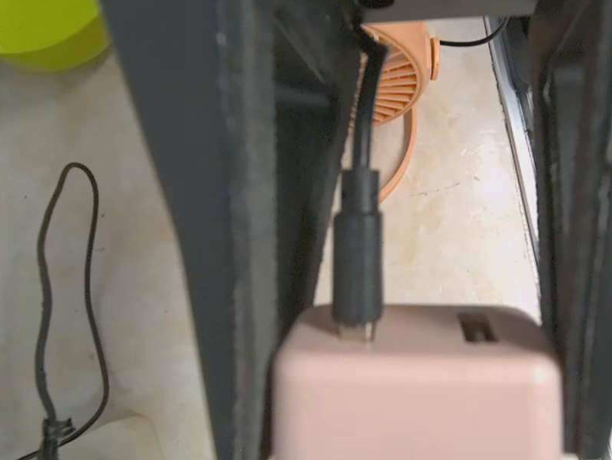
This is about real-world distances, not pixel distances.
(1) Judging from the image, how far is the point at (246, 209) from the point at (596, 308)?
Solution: 4.3 centimetres
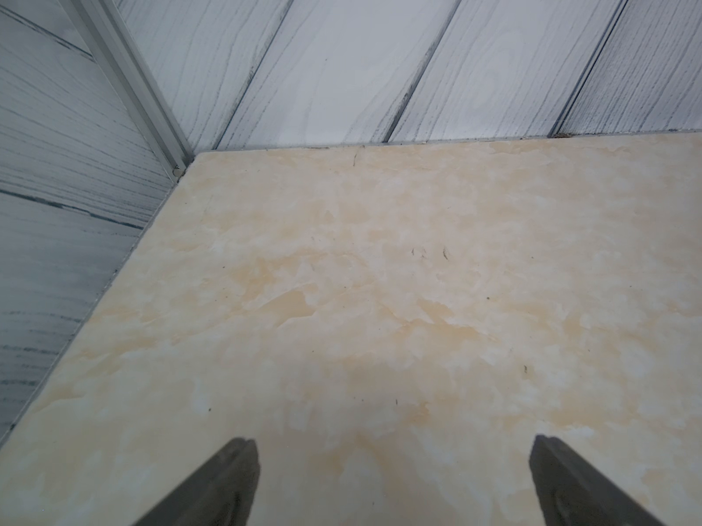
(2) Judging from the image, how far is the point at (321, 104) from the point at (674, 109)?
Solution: 44.2 centimetres
